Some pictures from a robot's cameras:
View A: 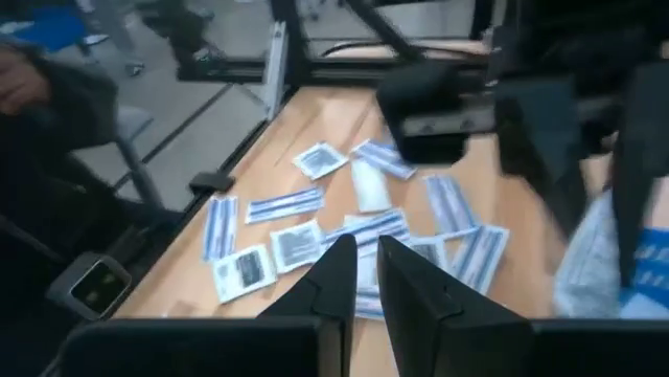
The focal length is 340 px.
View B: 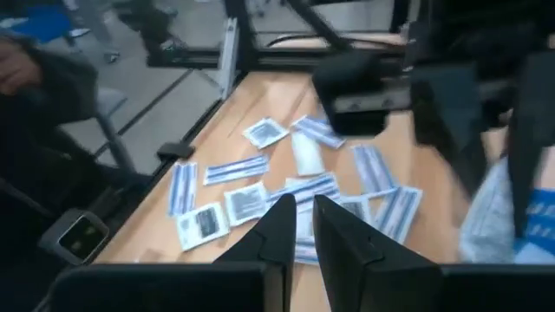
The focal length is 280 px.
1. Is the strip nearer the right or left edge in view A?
right
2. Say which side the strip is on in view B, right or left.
right
